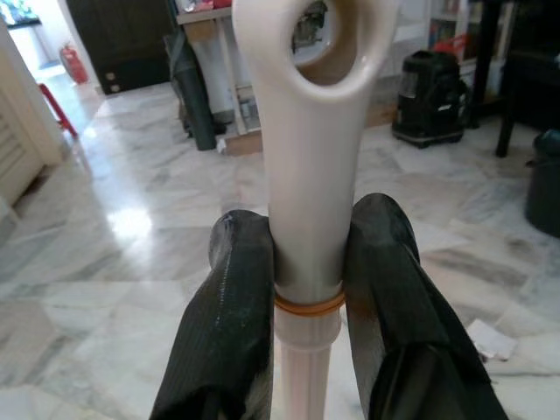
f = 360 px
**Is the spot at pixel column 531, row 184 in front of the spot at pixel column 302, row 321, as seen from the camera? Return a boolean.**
False

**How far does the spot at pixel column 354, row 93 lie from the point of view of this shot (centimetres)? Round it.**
7 centimetres

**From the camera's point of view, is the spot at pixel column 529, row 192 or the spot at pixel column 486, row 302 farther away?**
The spot at pixel column 529, row 192

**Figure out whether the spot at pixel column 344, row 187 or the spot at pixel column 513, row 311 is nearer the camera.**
The spot at pixel column 344, row 187

